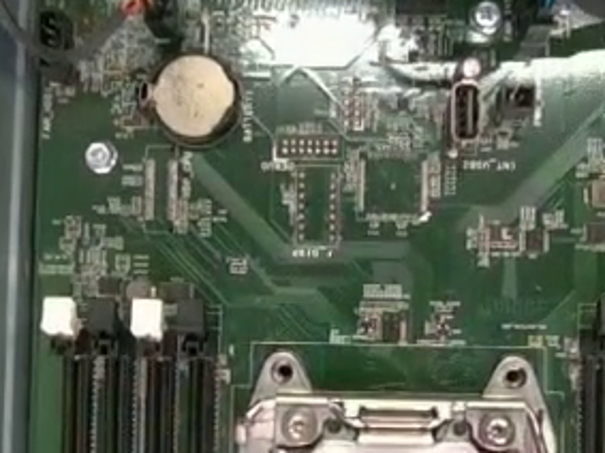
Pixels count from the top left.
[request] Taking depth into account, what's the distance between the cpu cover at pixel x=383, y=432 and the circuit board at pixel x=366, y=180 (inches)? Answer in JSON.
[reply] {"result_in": 2.4}
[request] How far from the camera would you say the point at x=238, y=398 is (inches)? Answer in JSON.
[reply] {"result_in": 8.0}
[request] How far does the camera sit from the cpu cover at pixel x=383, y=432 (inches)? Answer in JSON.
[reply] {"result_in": 7.7}
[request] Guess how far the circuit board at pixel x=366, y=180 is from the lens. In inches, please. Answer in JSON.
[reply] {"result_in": 8.2}
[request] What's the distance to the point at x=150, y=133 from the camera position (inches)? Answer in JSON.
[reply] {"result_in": 8.4}
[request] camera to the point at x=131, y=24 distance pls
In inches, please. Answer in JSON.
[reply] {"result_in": 8.6}
